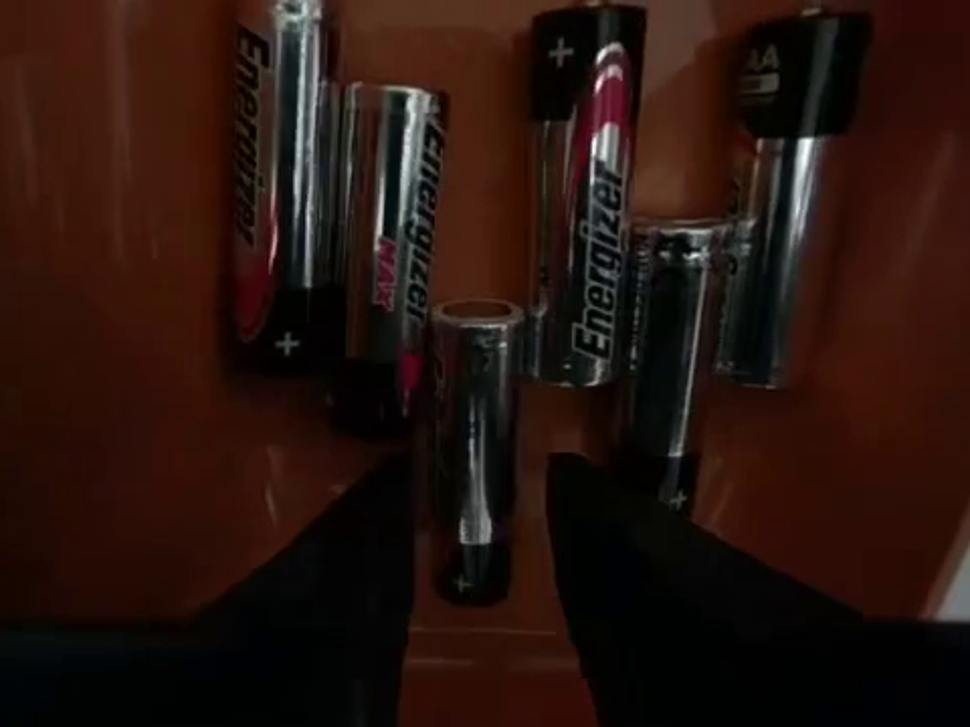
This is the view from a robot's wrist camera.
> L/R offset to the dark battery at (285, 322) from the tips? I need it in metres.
left: 0.029 m
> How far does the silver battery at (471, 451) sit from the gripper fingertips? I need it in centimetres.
approx. 1.1 cm
